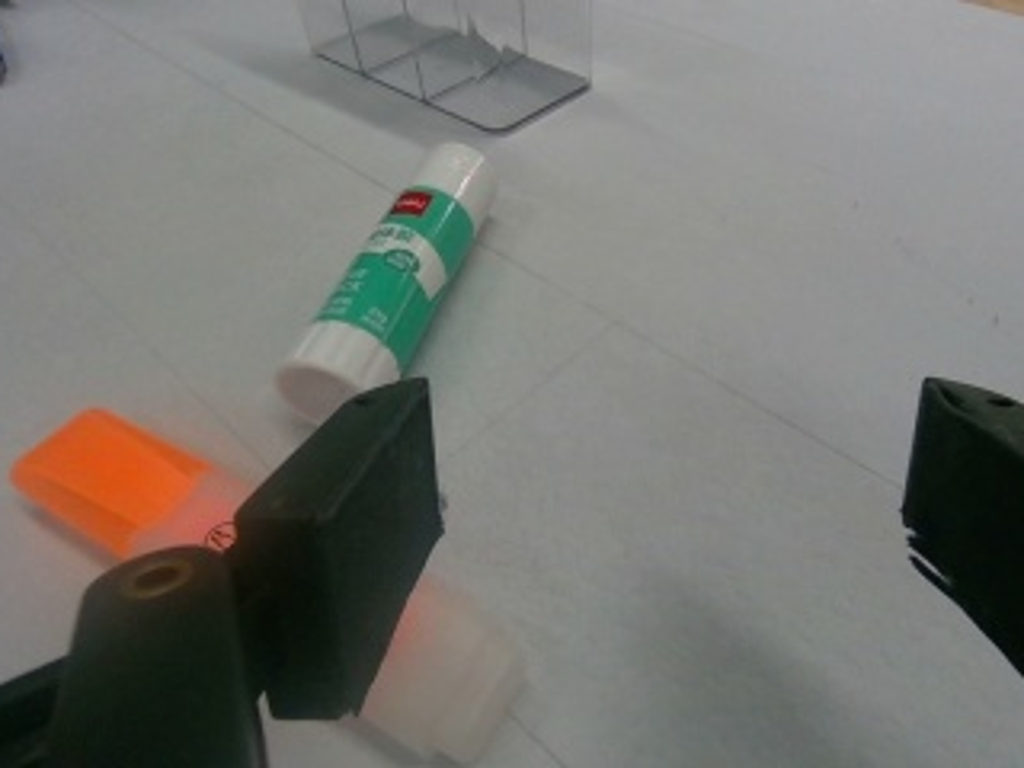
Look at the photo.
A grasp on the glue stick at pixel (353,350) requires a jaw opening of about 2.2cm.
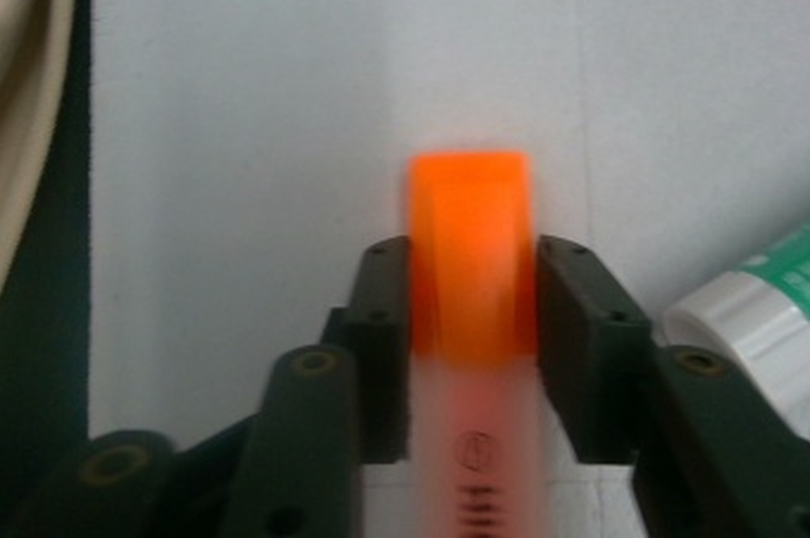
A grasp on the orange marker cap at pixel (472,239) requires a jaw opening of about 2.0cm.
